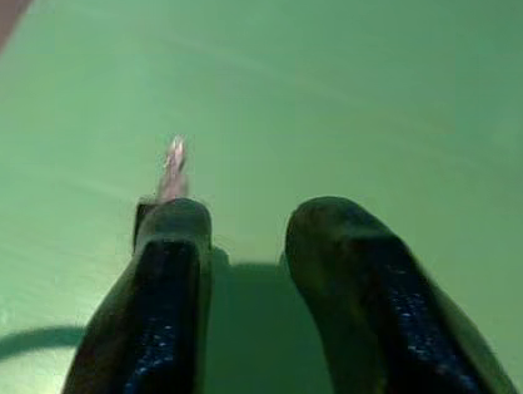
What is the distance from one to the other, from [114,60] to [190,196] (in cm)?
5.4

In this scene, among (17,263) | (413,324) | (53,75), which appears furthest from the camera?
(53,75)

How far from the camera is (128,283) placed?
2.80 inches

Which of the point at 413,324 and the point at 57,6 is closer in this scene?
the point at 413,324

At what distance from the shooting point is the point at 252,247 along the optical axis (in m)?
0.138

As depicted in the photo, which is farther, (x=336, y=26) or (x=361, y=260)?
(x=336, y=26)

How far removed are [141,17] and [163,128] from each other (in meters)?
0.045

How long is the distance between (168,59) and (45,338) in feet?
0.304

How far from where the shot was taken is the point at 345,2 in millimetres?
185

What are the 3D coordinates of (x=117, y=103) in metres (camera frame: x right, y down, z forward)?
(-0.045, -0.029, 0.153)

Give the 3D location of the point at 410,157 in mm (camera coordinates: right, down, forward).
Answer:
(46, -12, 161)

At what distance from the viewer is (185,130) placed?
153mm

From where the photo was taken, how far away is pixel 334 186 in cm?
15.2

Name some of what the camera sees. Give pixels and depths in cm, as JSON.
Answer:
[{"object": "key", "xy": [174, 159], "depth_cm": 14.8}]

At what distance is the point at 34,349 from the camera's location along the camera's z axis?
0.120m

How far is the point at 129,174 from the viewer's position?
0.143 meters

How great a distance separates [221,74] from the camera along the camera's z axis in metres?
0.163

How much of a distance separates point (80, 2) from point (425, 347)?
15.7 centimetres
